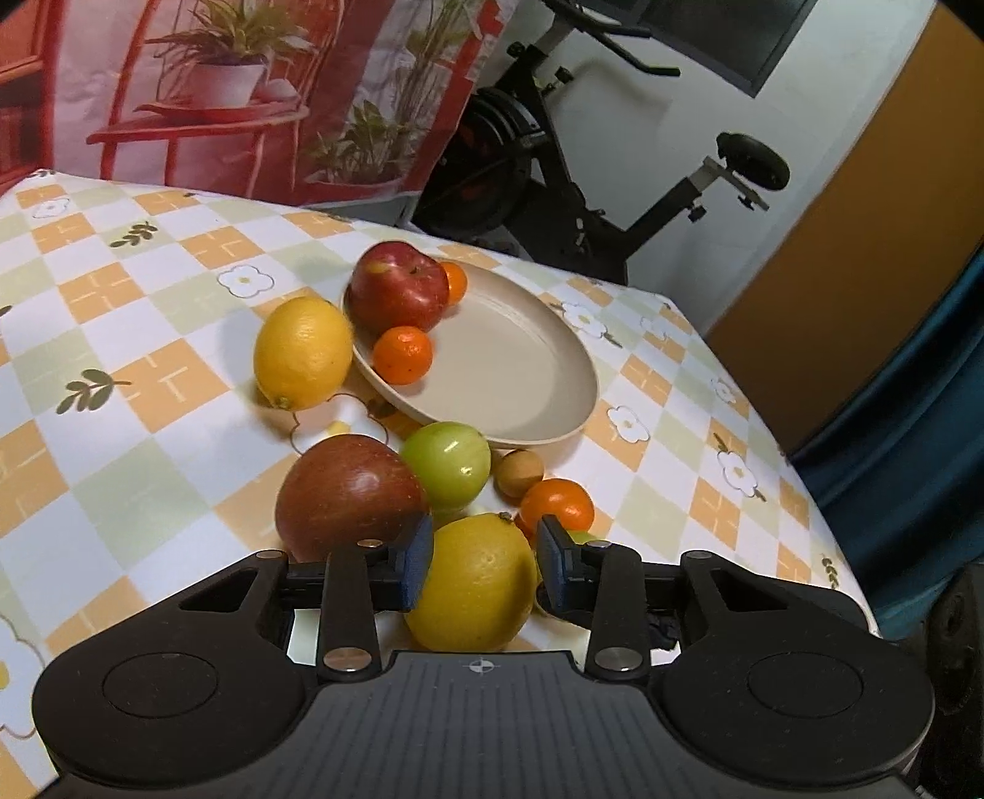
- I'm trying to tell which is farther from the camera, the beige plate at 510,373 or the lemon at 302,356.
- The beige plate
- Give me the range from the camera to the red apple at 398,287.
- 27.0cm
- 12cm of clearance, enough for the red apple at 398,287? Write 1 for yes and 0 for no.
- 1
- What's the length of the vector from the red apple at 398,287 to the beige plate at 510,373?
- 11.3cm
